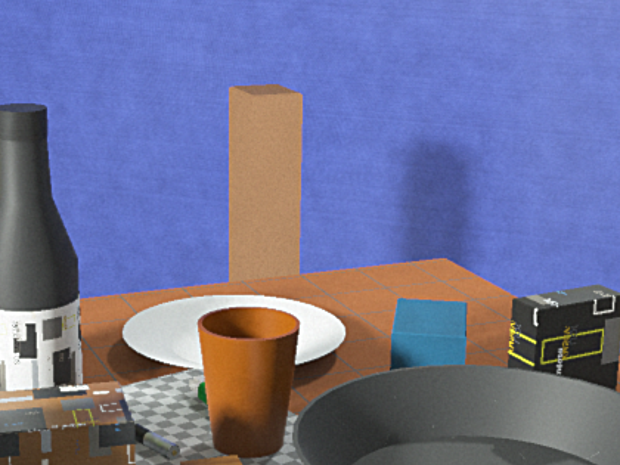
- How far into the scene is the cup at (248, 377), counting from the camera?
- It's 811 millimetres away.
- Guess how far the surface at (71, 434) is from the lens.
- About 701 millimetres.
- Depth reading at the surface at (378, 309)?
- Looks like 1132 millimetres.
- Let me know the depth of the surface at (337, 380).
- 970 millimetres from the camera.
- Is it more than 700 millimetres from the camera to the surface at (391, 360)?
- Yes
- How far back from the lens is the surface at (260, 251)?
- Close to 2544 millimetres.
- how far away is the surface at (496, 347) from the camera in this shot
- Around 1045 millimetres.
